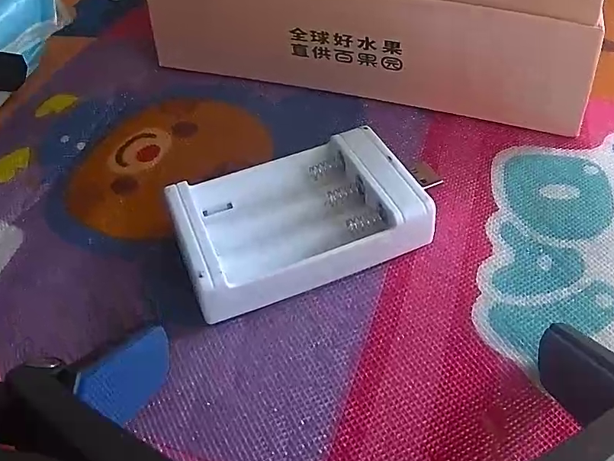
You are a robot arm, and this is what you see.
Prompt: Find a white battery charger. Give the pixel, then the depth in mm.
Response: (x=299, y=220), 177 mm

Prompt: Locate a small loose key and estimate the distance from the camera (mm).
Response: not in this picture

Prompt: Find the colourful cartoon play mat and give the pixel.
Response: (x=612, y=227)

